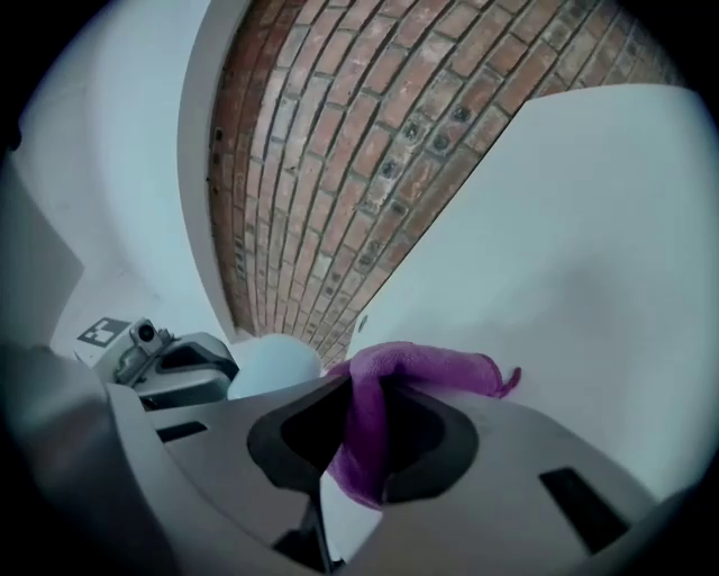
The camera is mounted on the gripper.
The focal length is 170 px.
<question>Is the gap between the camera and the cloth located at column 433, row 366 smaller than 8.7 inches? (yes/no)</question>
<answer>Yes</answer>
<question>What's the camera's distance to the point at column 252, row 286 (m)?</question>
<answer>0.741 metres.</answer>
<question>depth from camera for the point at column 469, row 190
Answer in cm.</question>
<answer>About 27.9 centimetres.</answer>
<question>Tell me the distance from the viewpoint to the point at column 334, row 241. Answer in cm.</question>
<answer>Estimated at 48.7 centimetres.</answer>
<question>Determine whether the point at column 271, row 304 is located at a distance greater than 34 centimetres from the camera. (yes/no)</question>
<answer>Yes</answer>
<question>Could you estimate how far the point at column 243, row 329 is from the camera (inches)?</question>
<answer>It's roughly 45.3 inches from the lens.</answer>
